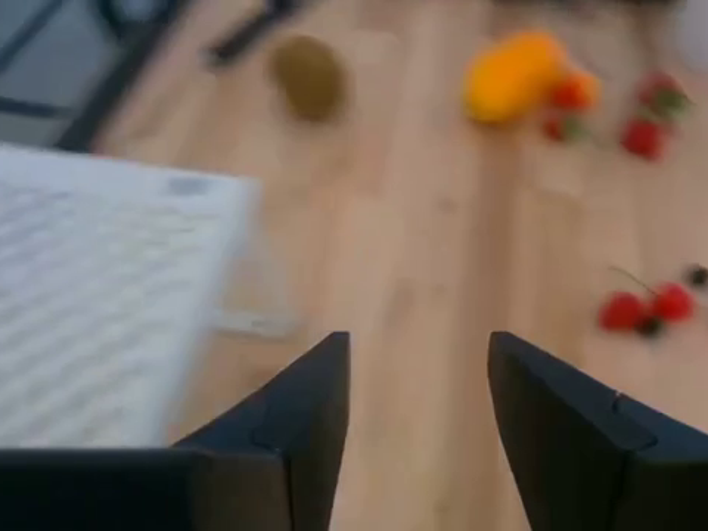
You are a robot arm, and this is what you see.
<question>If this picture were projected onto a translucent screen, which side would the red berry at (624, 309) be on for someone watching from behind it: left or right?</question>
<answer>left</answer>
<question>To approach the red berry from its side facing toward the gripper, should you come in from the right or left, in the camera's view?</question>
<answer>left</answer>
